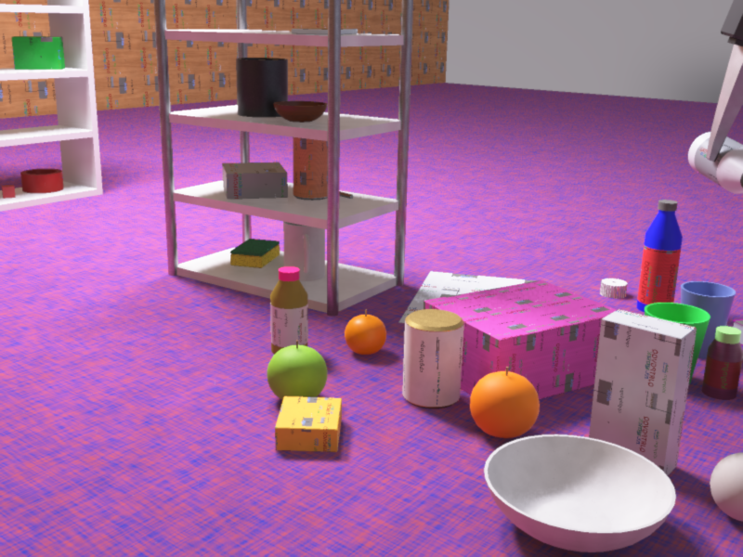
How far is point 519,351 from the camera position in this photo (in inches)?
41.38

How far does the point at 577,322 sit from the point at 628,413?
204 millimetres

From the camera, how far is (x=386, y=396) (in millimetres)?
1092

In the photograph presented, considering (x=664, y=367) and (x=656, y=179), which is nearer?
(x=664, y=367)

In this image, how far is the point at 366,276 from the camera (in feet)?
5.067

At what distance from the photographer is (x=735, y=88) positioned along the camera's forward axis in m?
0.884

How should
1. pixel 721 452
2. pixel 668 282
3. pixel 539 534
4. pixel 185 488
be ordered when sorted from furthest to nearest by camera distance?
pixel 668 282 > pixel 721 452 > pixel 185 488 > pixel 539 534

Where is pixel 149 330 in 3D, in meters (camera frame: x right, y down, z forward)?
(-0.342, 0.081, 1.300)

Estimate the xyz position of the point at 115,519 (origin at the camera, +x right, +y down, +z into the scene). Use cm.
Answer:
(-24.8, 23.3, 81.6)

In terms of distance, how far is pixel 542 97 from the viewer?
17.582ft

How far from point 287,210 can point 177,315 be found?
0.250 metres

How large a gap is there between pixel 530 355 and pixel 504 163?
1896 millimetres

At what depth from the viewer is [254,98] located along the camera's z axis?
4.761ft

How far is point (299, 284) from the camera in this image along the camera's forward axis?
120.0 centimetres

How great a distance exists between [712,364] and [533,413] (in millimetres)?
296

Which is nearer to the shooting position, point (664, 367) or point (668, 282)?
point (664, 367)

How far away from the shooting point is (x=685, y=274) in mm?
1653
